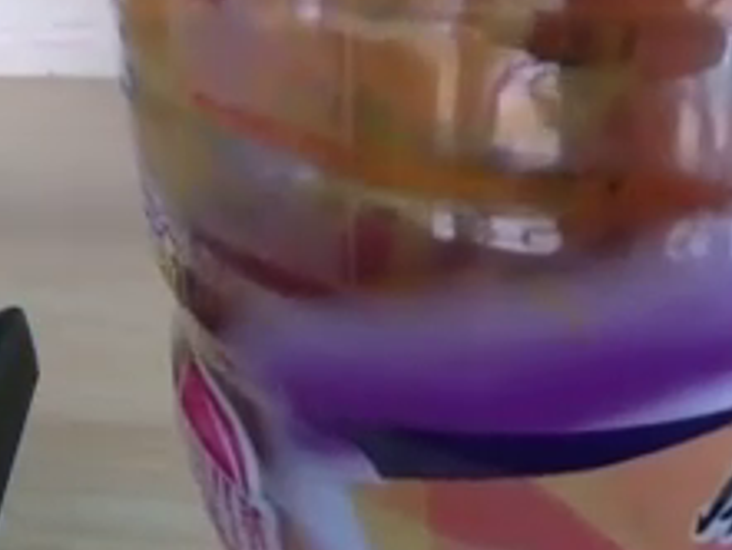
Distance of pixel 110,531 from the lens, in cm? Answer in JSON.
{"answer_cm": 25.1}
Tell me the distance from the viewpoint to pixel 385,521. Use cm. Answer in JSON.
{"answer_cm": 6.7}
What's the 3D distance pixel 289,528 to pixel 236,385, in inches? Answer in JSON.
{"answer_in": 0.4}
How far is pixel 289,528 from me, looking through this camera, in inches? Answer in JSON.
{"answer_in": 2.8}
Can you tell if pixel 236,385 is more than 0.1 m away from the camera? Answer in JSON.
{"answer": false}
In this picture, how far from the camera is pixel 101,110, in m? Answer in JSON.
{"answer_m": 0.444}
